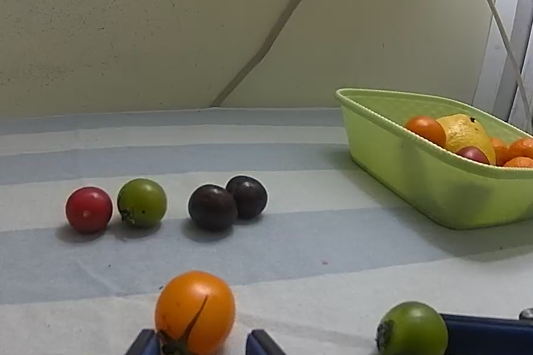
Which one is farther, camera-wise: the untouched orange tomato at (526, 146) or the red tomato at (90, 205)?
the untouched orange tomato
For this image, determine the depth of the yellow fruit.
10.9 inches
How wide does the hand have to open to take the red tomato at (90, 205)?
1.0 inches
